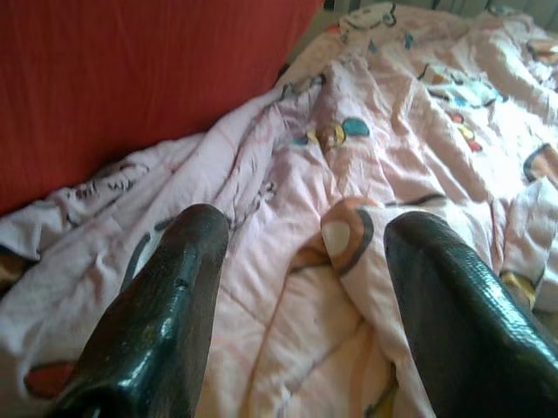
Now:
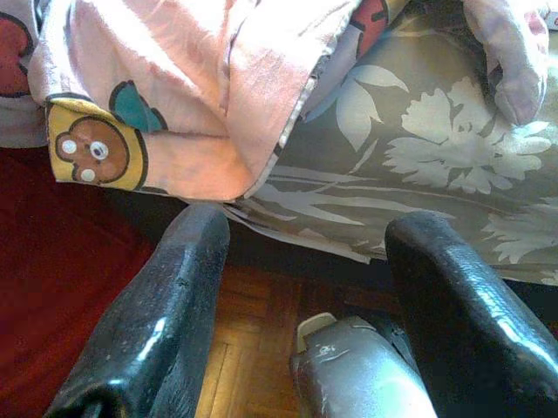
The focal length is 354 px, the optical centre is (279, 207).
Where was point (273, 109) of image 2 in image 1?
out of view
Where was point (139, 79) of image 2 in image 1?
out of view
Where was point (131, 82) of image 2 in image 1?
out of view
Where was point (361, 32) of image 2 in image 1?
out of view
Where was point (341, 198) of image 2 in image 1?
out of view
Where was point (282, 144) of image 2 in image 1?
out of view
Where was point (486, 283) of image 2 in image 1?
on the gripper
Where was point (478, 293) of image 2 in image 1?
on the gripper
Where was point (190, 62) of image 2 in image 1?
out of view
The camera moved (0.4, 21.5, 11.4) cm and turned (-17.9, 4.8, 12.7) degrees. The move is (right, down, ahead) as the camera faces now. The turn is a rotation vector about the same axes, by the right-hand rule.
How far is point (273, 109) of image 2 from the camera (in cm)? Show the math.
Same point in image 1: out of view, so can't triangulate
Depth ~ 20.3 cm
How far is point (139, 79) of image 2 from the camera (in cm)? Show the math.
Same point in image 1: out of view, so can't triangulate
Depth ~ 24.9 cm
